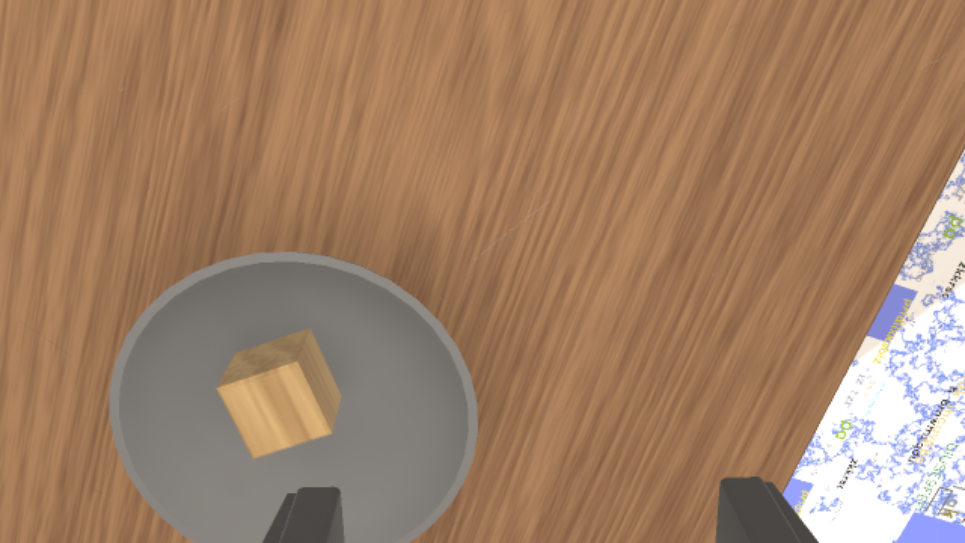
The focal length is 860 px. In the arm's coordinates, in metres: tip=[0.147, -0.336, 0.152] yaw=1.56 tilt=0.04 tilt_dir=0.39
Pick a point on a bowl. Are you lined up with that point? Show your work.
Bowl: at (371, 364)
Spot straight below the gripper: (500, 302)
Offset right in the picture ≈ -0.045 m
Offset up in the picture ≈ -0.019 m
Picture right, in the arm's axes = (cos(yaw), sin(yaw)) = (cos(1.56), sin(1.56)) = (0.011, 1.000)
Picture up, in the arm's axes = (-sin(yaw), cos(yaw)) = (-1.000, 0.011)
Move = offset right * picture right + offset up * picture up = -0.045 * (0.011, 1.000) + (-0.019) * (-1.000, 0.011) = (0.019, -0.045) m
New position = tip + move = (0.147, -0.336) + (0.019, -0.045) = (0.166, -0.381) m
Distance to move = sqrt(0.019^2 + (-0.045)^2) = 0.049 m
Lined up (within 0.02 m)? 0.049 >= 0.02, so no
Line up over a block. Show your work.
Block: at (281, 394)
Spot straight below the gripper: (500, 302)
Offset right in the picture ≈ -0.070 m
Offset up in the picture ≈ -0.016 m
Picture right, in the arm's axes = (cos(yaw), sin(yaw)) = (cos(1.56), sin(1.56)) = (0.011, 1.000)
Picture up, in the arm's axes = (-sin(yaw), cos(yaw)) = (-1.000, 0.011)
Move = offset right * picture right + offset up * picture up = -0.070 * (0.011, 1.000) + (-0.016) * (-1.000, 0.011) = (0.015, -0.070) m
New position = tip + move = (0.147, -0.336) + (0.015, -0.070) = (0.162, -0.406) m
Distance to move = sqrt(0.015^2 + (-0.070)^2) = 0.072 m
Lined up already (within 0.02 m)? 0.072 >= 0.02, so no
